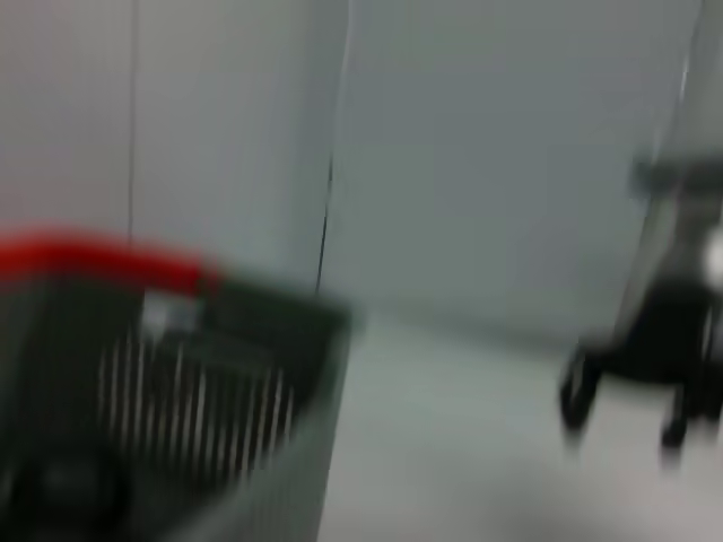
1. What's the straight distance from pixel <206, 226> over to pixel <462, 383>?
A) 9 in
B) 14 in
B
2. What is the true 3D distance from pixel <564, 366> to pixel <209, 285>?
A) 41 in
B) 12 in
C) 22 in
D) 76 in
C
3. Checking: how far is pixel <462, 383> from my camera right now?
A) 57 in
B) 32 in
B
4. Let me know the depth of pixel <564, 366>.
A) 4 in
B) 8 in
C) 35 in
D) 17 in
C
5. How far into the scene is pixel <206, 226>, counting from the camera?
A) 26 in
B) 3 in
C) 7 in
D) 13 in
A
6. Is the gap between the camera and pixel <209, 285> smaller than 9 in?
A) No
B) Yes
A
